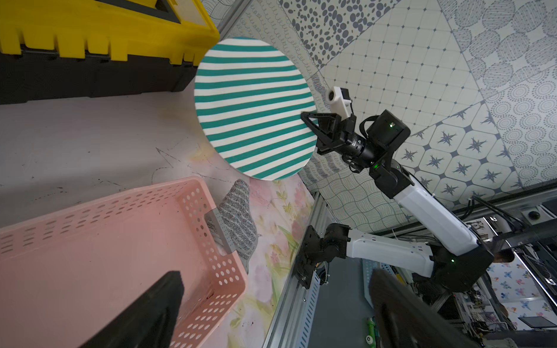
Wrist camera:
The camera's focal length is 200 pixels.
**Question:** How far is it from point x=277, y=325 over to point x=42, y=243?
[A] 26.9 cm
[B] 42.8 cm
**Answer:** [B]

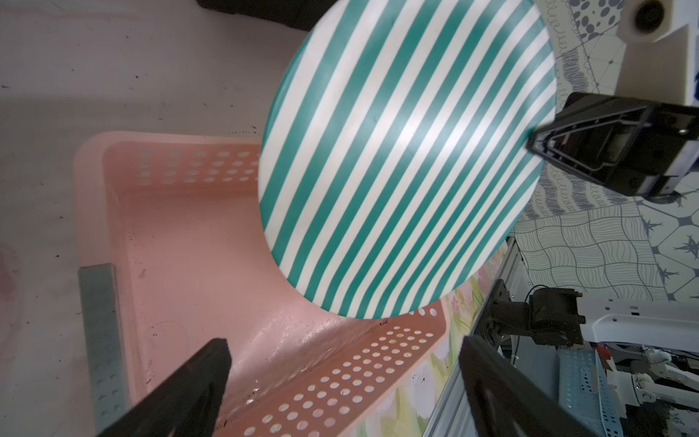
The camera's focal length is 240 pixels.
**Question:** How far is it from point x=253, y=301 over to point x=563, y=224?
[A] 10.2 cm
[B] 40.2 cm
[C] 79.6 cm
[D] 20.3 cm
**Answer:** [C]

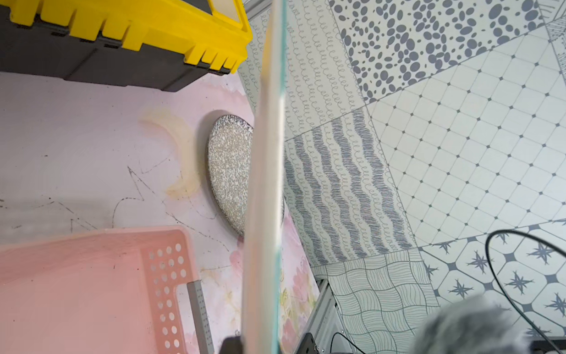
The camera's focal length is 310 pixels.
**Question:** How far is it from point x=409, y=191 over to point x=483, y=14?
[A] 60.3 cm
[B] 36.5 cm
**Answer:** [B]

